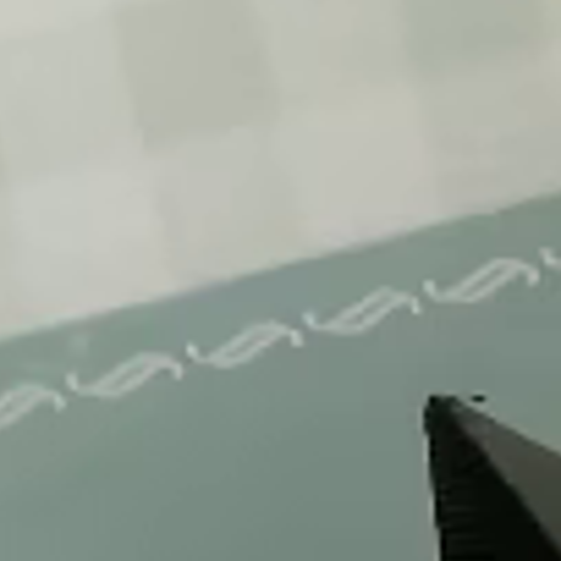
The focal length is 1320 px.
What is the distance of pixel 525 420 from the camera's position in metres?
0.38

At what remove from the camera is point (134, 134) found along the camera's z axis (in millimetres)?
361

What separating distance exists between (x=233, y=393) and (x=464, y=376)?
0.216 ft

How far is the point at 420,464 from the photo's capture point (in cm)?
38.2

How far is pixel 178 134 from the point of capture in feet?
1.19

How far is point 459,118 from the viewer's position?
1.216 feet

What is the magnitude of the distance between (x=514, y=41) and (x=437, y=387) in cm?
9.9

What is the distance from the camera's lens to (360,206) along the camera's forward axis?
371mm

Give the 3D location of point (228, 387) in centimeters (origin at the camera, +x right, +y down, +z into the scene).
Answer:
(-1.5, 3.0, 37.3)

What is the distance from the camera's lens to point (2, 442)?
368 millimetres

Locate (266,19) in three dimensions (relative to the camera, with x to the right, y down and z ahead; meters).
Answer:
(-0.004, -0.072, 0.361)

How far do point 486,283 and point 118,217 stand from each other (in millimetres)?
105

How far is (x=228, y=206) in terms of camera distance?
0.37 m

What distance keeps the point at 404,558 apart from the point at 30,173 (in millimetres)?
153

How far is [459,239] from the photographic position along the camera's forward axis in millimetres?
375

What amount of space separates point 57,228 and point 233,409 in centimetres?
7.1

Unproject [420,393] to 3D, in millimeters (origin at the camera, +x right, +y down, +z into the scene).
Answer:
(40, 32, 379)

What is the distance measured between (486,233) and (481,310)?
2.2cm
